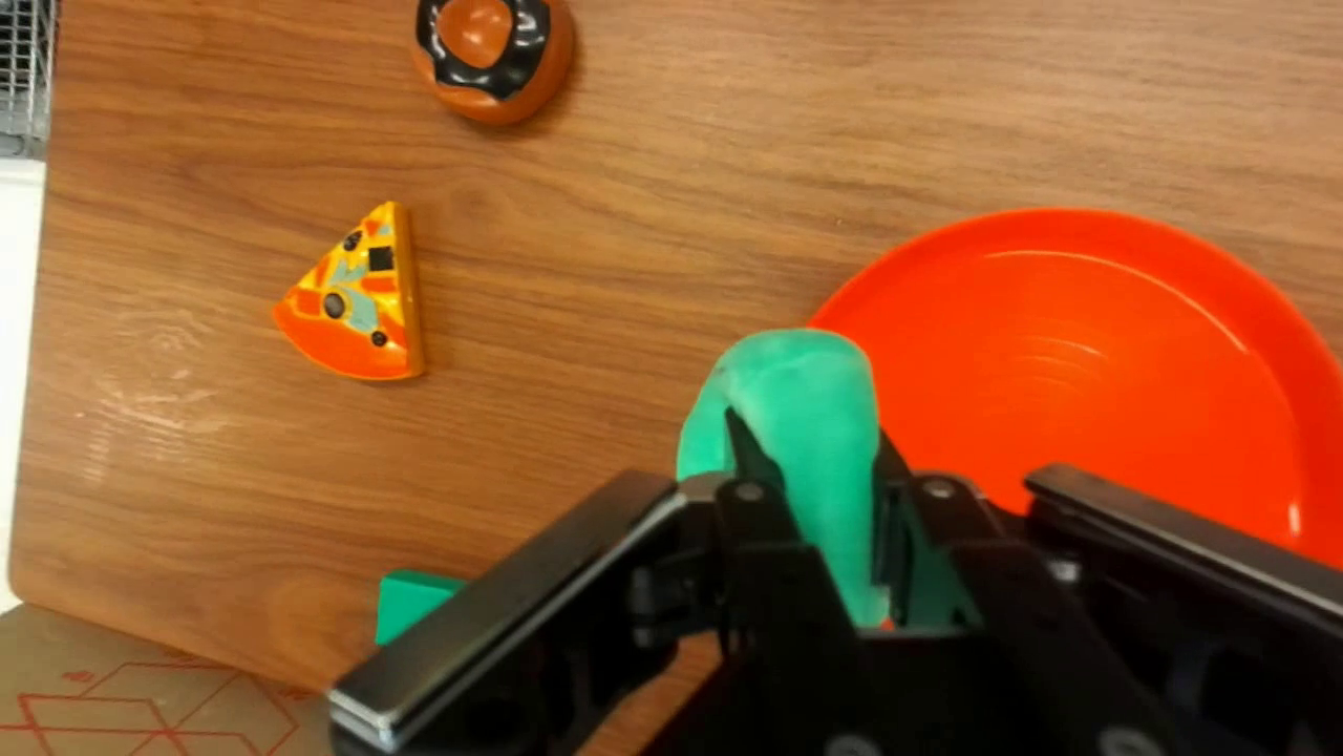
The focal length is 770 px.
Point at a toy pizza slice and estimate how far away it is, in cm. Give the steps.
Location: (347, 313)
Endpoints: (281, 301), (416, 288)
Span in pixels = √((416 − 281)² + (301 − 288)²) = 136 px
Physical span ≈ 5.6 cm
Depth = focal length × physical span / span in pixels = 770 × 5.6 / 136 = 31.7 cm
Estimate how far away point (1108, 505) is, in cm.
11.9
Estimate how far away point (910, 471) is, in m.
0.138
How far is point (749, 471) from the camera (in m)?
0.147
